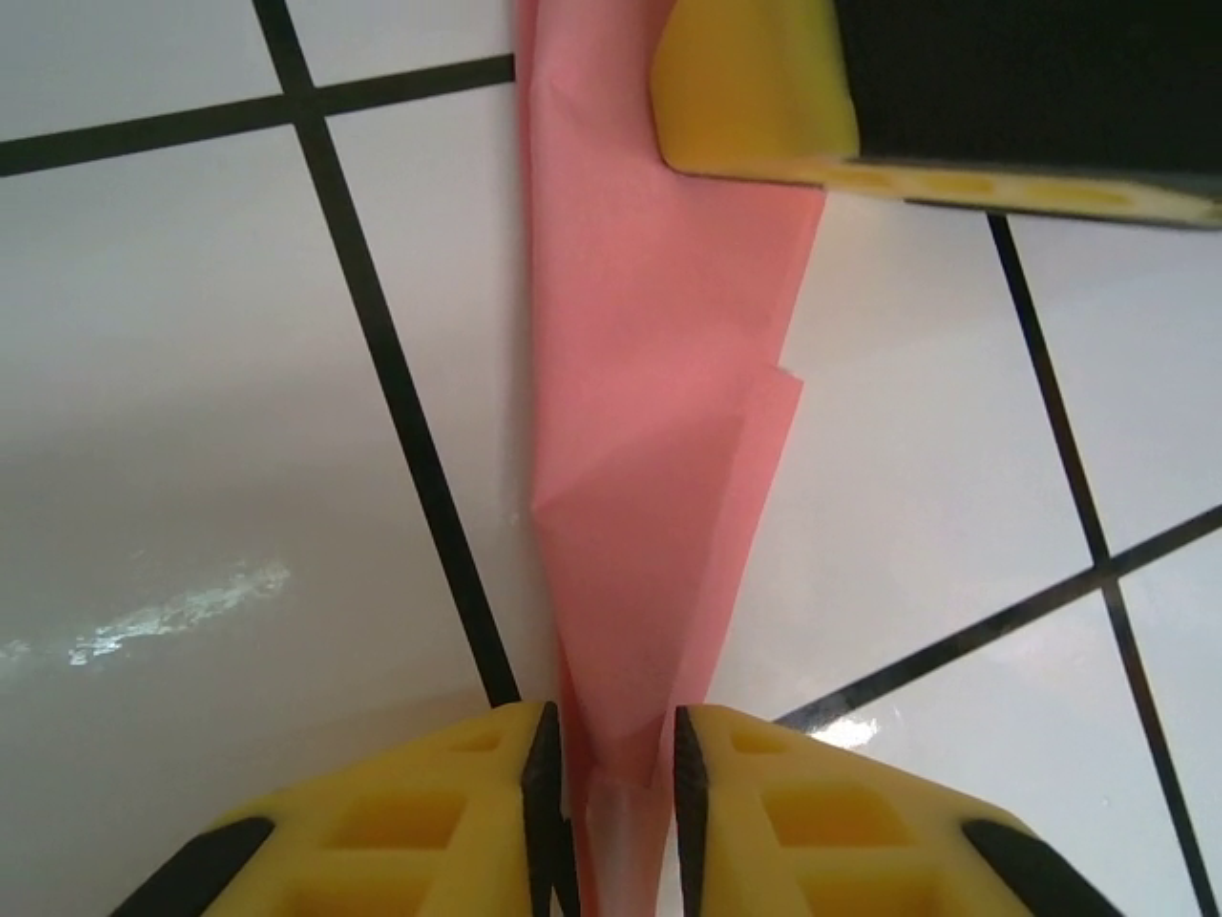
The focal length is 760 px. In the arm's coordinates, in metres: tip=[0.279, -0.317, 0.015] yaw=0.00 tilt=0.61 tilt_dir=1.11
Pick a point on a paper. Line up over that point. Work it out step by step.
Paper: pixel (663, 272)
Where the gripper would land: (610, 730)
Error right in the image ≈ 0.008 m
Error up in the image ≈ 0.061 m
Image right, in the arm's axes = (cos(yaw), sin(yaw)) = (cos(0.00), sin(0.00)) = (1.000, 0.000)
Image up, in the arm's axes = (-sin(yaw), cos(yaw)) = (0.000, 1.000)
Move = error right × image right + error up × image up = 0.008 × (1.000, 0.000) + 0.061 × (0.000, 1.000) = (0.008, 0.061) m
Target = tip + move = (0.279, -0.317) + (0.008, 0.061) = (0.287, -0.256) m
Length of the move = √(0.008² + 0.061²) = 0.062 m
Lined up before the move (within 0.02 m)? 0.062 ≥ 0.02, so no
